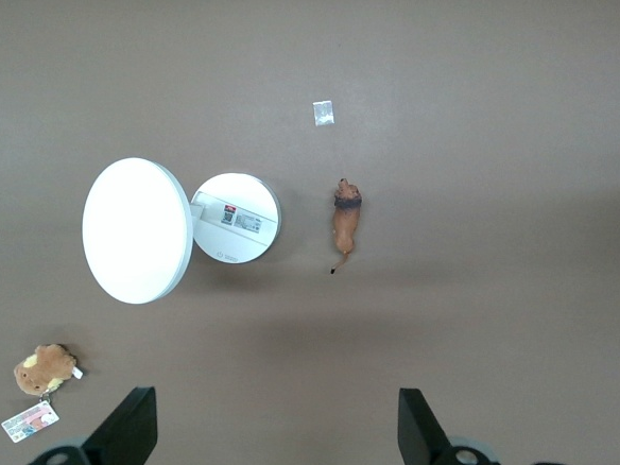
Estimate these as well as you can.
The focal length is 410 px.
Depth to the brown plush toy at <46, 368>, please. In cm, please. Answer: 57.8 cm
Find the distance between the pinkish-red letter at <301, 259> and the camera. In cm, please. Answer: No pinkish-red letter in view, so I can't say.
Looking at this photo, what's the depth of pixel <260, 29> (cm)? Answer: 53.6 cm
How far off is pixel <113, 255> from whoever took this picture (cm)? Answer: 33.7 cm
